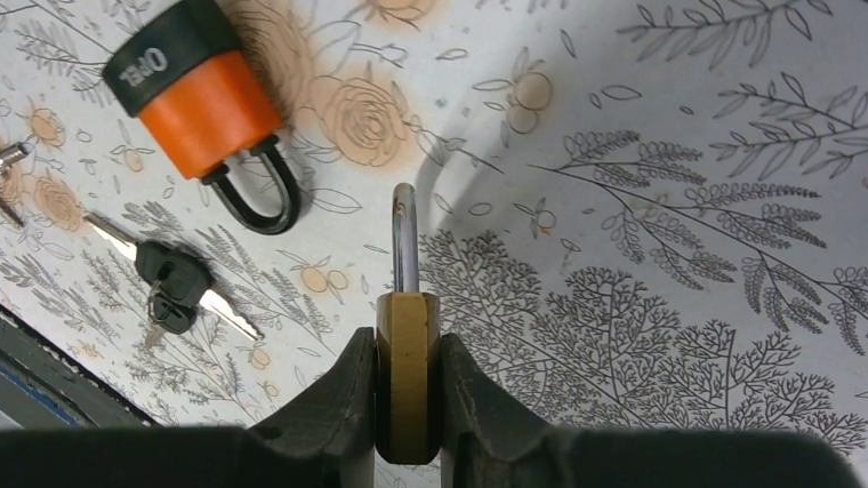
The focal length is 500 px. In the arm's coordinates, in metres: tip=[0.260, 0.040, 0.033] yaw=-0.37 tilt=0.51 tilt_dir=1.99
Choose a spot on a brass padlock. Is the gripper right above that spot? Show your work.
Brass padlock: pixel (407, 332)
Where the gripper would land: (443, 291)
Error right in the image: about 0.010 m (measured in the arm's xy plane; from this camera angle, the point appears left of the landing spot)
Error up in the image: about 0.022 m (measured in the arm's xy plane; from this camera angle, the point appears below the landing spot)
Image right, in the arm's axes = (cos(yaw), sin(yaw)) = (cos(-0.37), sin(-0.37)) = (0.932, -0.362)
Image up, in the arm's axes = (-sin(yaw), cos(yaw)) = (0.362, 0.932)
Move = error right * image right + error up * image up = 0.010 * (0.932, -0.362) + 0.022 * (0.362, 0.932) = (0.017, 0.017) m
Target = tip + move = (0.260, 0.040) + (0.017, 0.017) = (0.277, 0.057) m
Length of the move = sqrt(0.017^2 + 0.017^2) = 0.024 m
Lined up (within 0.02 m)? 0.024 >= 0.02, so no
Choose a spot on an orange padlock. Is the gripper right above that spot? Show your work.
Orange padlock: pixel (178, 77)
Where the gripper would land: (443, 291)
Error right in the image: about -0.076 m
Error up in the image: about 0.070 m
Image right, in the arm's axes = (cos(yaw), sin(yaw)) = (cos(-0.37), sin(-0.37)) = (0.932, -0.362)
Image up, in the arm's axes = (-sin(yaw), cos(yaw)) = (0.362, 0.932)
Move = error right * image right + error up * image up = -0.076 * (0.932, -0.362) + 0.070 * (0.362, 0.932) = (-0.045, 0.093) m
Target = tip + move = (0.260, 0.040) + (-0.045, 0.093) = (0.215, 0.133) m
Length of the move = sqrt((-0.045)^2 + 0.093^2) = 0.103 m
Lined up (within 0.02 m)? 0.103 >= 0.02, so no
